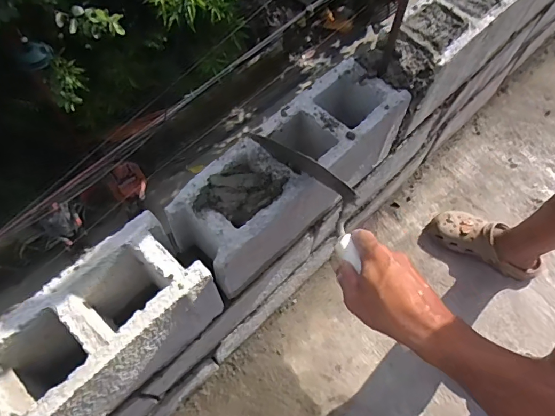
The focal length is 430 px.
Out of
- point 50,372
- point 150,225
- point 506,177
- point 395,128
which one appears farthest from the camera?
point 506,177

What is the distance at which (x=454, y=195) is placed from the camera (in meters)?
1.241

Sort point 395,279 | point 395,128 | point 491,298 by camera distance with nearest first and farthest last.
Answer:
1. point 395,279
2. point 395,128
3. point 491,298

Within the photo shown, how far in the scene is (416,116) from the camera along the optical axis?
2.510 ft

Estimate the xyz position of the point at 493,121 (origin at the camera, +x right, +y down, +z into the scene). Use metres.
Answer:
(0.695, -0.277, 1.360)

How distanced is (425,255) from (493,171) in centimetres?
36.1

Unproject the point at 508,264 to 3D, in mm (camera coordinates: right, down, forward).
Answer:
(601, 148, 1099)

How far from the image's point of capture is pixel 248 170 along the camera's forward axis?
0.611m

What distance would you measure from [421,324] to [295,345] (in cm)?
74.7

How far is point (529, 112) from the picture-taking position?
4.505ft

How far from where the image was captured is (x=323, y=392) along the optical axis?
3.350 feet

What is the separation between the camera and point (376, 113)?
620 millimetres

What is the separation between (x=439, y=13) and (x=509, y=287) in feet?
2.482

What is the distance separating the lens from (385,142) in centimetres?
73.0

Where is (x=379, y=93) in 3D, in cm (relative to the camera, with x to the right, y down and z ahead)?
(15.4, -17.3, 63.9)

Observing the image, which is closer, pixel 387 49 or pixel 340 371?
pixel 387 49

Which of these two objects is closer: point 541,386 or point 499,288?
point 541,386

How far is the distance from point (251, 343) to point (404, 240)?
510 millimetres

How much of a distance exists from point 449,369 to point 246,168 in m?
0.372

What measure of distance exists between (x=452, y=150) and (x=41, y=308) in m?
1.200

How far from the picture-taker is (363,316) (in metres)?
0.405

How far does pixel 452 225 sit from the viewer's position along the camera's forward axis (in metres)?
1.149

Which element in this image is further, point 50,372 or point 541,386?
point 50,372
